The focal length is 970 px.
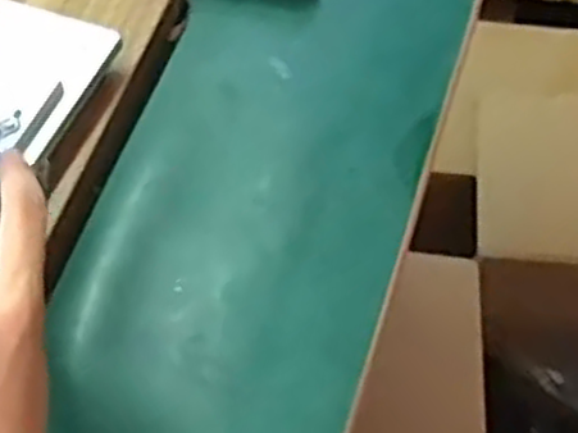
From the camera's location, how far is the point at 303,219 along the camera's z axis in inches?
22.20

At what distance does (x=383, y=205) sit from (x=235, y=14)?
0.17 meters

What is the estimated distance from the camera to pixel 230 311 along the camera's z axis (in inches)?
20.94

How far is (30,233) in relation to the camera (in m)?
0.37

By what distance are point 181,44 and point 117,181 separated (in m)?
0.11

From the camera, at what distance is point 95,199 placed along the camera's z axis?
22.41 inches

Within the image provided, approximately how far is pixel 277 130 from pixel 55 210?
5.75 inches

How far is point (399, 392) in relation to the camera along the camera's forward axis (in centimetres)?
83.3

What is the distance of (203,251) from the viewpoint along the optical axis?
1.814ft

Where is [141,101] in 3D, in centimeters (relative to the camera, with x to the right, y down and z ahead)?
(-9.4, -7.2, 59.9)

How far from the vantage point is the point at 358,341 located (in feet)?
1.74

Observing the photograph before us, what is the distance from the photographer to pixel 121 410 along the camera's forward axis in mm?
503

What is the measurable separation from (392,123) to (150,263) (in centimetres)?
17.1

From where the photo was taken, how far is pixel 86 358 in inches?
20.46

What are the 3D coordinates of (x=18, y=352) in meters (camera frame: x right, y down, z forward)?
(-0.102, 0.051, 0.355)

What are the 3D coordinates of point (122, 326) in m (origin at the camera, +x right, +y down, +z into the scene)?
(-0.093, 0.061, 0.531)
